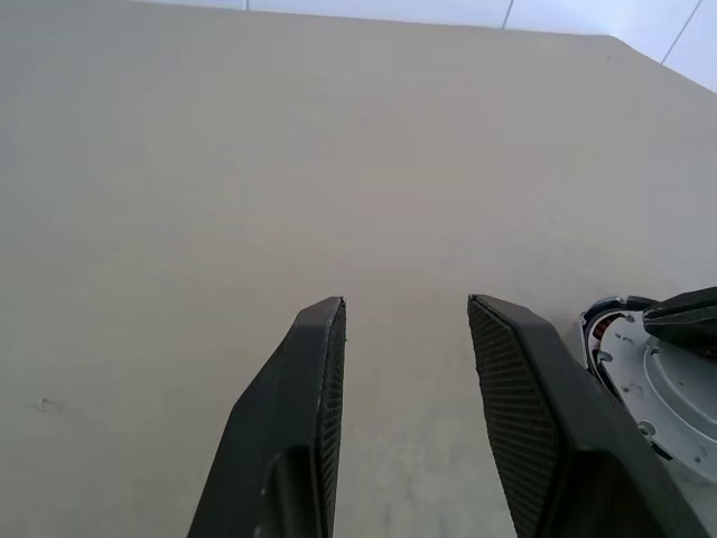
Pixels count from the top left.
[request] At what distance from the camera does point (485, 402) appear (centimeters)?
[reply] 9.1 cm
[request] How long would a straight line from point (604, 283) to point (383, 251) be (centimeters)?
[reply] 14.2 cm
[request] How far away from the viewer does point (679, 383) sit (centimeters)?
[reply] 19.1 cm
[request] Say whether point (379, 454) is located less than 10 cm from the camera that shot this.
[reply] no
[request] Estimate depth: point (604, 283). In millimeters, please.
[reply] 275 mm
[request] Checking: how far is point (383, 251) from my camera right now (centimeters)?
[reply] 25.7 cm
